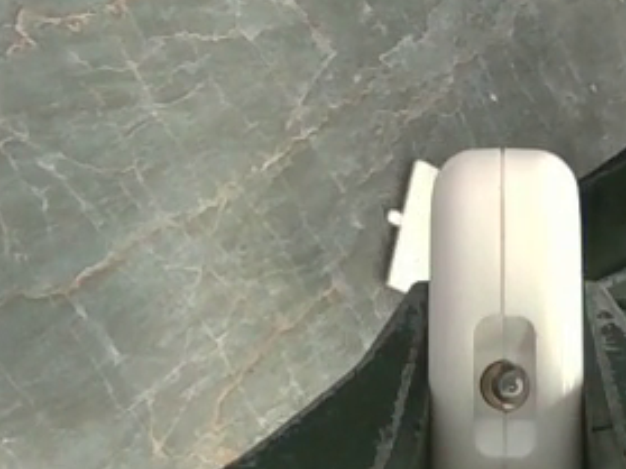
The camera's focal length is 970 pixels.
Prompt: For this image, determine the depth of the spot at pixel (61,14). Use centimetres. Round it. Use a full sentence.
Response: The estimated depth of the spot at pixel (61,14) from the camera is 29cm.

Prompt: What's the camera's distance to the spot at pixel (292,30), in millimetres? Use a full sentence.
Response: In camera coordinates, the spot at pixel (292,30) has a depth of 333mm.

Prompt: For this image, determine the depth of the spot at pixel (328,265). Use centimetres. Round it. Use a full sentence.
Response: From the lens, the spot at pixel (328,265) is about 33cm away.

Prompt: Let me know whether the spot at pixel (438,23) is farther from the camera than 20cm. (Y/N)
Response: Y

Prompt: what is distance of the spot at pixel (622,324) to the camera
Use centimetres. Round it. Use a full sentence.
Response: The camera is separated from the spot at pixel (622,324) by 12cm.

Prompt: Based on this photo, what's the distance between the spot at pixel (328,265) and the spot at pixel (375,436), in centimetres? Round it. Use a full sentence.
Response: Measured in 3D, the distance from the spot at pixel (328,265) to the spot at pixel (375,436) is 24cm.

